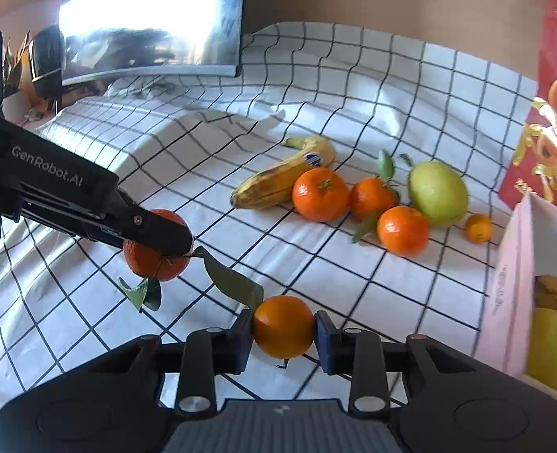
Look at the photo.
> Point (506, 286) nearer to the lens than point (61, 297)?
yes
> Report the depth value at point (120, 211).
Approximately 119 millimetres.
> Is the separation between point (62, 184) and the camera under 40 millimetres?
no
